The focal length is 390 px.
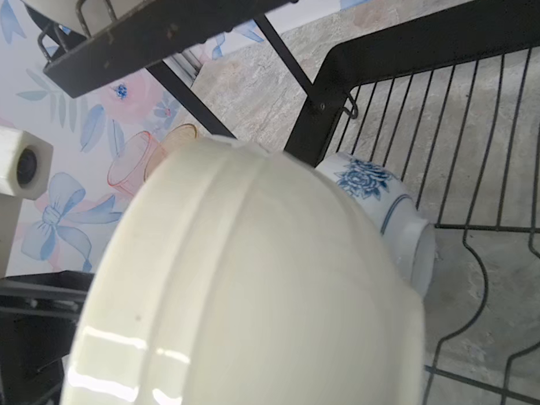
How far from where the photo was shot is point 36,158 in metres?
0.20

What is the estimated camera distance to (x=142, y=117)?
75.3 cm

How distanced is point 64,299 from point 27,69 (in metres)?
0.60

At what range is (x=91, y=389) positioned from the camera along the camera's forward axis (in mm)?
62

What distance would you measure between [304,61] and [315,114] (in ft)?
0.67

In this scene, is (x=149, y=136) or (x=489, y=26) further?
(x=149, y=136)

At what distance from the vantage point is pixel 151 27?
12.5cm

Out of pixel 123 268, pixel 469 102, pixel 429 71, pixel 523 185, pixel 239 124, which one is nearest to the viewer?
pixel 123 268

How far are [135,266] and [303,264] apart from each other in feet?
0.10

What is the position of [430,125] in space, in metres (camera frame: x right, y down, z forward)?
(0.138, -0.063, 0.353)

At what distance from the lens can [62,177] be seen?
64.1 cm

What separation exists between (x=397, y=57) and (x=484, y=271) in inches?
7.66

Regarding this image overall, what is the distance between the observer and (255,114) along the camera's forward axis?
546 millimetres

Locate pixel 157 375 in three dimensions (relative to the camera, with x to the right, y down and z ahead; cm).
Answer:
(-1.9, 2.7, 6.2)

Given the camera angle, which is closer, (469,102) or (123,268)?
(123,268)

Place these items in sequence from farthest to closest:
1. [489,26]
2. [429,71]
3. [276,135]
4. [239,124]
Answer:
[239,124], [276,135], [429,71], [489,26]

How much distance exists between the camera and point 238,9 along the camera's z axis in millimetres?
106

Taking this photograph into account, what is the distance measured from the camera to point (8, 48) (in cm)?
58.3

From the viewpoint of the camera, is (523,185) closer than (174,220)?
No

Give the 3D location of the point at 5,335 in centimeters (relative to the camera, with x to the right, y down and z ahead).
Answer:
(-10.9, 5.1, 15.1)

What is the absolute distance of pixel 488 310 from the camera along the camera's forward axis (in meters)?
0.25

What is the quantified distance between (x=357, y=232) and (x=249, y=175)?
0.03m

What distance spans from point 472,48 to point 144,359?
35.2 centimetres
